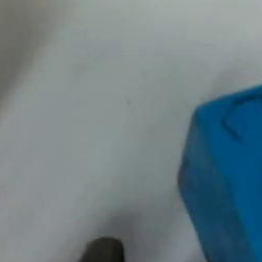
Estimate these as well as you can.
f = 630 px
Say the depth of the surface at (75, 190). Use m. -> 0.15 m
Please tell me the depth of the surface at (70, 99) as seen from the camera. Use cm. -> 16 cm
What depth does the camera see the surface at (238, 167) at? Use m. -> 0.10 m
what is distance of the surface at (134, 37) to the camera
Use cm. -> 17 cm
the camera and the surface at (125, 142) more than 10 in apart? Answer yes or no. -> No
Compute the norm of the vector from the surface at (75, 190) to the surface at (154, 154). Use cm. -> 2 cm
